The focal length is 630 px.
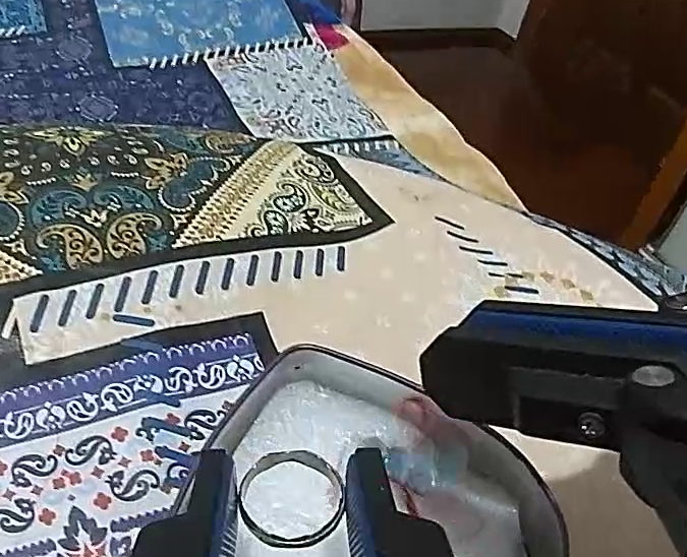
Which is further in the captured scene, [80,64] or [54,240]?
[80,64]

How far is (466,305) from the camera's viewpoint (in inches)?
9.28

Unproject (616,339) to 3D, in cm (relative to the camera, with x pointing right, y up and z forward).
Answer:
(4.8, -1.0, 10.3)

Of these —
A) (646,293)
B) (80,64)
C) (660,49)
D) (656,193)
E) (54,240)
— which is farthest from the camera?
(660,49)

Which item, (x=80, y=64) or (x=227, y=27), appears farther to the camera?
(x=227, y=27)

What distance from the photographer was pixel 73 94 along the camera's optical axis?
0.449m

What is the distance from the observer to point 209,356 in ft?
0.673

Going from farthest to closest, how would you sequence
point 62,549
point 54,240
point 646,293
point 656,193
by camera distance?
point 656,193
point 646,293
point 54,240
point 62,549

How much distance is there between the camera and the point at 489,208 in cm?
30.3

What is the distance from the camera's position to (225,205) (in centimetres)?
25.0

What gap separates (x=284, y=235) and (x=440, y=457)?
11.9cm

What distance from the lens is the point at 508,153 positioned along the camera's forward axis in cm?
168.2

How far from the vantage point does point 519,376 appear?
107 mm

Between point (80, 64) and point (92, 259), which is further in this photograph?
point (80, 64)

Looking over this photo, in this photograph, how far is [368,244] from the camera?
0.261m

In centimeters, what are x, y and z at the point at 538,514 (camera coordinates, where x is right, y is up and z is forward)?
(5.1, -6.0, 14.7)

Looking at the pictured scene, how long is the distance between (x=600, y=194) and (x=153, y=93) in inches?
60.26

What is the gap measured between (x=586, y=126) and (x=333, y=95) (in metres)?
1.570

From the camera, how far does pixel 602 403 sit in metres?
0.093

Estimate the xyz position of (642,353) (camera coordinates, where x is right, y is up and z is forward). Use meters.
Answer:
(0.051, -0.012, 0.097)

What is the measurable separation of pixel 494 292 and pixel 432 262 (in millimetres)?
28

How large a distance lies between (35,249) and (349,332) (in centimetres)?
11.9

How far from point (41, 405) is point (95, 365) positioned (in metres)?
0.022
